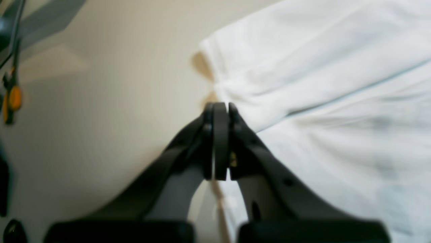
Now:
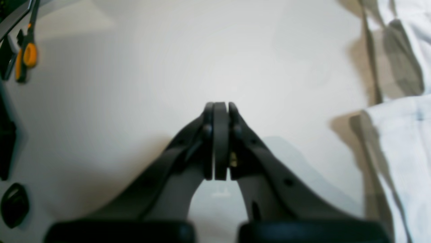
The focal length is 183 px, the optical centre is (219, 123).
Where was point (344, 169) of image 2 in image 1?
hidden
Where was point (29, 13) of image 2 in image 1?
[11, 58]
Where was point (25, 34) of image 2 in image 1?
[10, 77]
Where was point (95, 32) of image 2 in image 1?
[72, 71]
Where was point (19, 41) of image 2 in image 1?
[5, 83]
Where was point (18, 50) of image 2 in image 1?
[4, 94]
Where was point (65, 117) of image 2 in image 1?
[52, 153]
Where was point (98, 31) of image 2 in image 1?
[75, 70]
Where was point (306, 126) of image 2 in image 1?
hidden
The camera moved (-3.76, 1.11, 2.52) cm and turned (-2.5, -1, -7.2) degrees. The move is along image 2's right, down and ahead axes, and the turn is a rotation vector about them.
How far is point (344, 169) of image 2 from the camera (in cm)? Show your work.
Match in image 1: hidden, so can't triangulate
Depth by eye ≈ 15.0 cm
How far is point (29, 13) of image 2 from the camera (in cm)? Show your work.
Match in image 1: (11, 58)
Lens distortion: too large to triangulate
Depth by eye ≈ 37.2 cm
